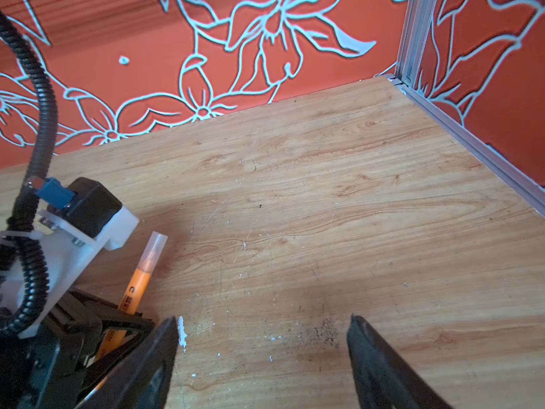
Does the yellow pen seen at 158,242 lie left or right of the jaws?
left
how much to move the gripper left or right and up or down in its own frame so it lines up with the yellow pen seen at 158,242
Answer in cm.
10.0 cm left / 5.0 cm down
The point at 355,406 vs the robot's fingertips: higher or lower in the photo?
lower
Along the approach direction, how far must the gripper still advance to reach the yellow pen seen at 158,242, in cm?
12.2 cm
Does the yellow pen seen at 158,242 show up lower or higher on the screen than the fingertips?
higher
